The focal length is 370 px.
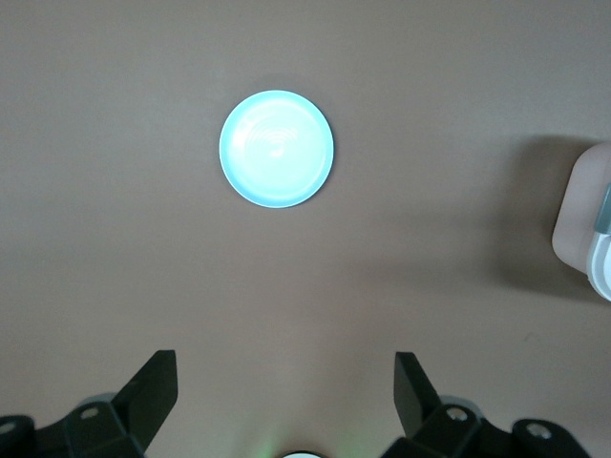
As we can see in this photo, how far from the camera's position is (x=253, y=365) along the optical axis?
0.687 m

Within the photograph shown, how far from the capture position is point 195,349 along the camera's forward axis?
27.12 inches

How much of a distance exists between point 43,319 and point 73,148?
1.091ft

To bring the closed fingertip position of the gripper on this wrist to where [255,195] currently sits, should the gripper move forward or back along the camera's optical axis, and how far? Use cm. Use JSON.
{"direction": "forward", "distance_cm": 45.2}

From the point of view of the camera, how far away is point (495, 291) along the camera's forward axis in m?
0.629

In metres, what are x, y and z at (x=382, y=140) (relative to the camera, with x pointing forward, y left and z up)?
(0.596, -0.119, 0.149)

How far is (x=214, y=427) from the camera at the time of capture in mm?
718

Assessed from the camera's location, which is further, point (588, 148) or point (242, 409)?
point (242, 409)

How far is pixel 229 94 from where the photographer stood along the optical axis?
599mm

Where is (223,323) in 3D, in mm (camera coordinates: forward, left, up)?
(675, 155, -166)

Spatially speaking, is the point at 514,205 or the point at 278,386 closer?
the point at 514,205

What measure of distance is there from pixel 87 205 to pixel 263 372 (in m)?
0.437

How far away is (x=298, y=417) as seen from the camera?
27.59 inches

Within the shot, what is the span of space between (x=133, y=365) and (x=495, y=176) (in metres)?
0.734

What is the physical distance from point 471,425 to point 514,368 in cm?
66.7

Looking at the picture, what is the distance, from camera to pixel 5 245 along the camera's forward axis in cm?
67.6

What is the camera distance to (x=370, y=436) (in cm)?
69.7

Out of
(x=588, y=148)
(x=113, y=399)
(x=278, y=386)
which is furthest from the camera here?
(x=278, y=386)

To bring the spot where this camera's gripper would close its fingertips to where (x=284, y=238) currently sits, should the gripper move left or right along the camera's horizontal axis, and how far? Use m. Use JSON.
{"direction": "left", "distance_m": 0.030}

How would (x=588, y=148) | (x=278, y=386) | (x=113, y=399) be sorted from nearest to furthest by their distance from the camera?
(x=113, y=399) < (x=588, y=148) < (x=278, y=386)

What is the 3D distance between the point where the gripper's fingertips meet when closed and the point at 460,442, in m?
0.087

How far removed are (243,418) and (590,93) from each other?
2.661 ft

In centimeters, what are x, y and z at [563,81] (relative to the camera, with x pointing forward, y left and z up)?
(56.1, -39.1, 23.2)

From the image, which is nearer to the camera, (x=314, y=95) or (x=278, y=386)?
(x=314, y=95)

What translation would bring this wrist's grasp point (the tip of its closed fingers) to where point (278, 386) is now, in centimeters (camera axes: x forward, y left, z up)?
(52.7, 4.6, -22.6)

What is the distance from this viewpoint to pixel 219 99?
60.1 cm

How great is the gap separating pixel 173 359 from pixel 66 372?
0.726 m
